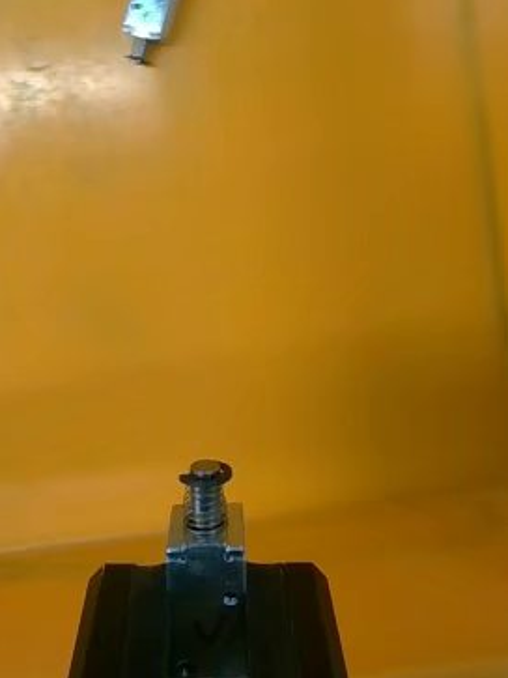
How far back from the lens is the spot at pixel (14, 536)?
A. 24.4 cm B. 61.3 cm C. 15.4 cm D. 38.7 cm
A
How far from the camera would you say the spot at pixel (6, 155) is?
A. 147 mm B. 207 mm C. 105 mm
B
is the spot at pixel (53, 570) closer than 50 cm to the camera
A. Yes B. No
A
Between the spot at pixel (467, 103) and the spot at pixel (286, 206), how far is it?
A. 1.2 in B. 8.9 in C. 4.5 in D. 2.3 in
D
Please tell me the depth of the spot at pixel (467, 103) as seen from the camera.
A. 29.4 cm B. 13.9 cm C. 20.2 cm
C
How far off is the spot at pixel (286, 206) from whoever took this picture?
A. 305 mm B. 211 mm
B
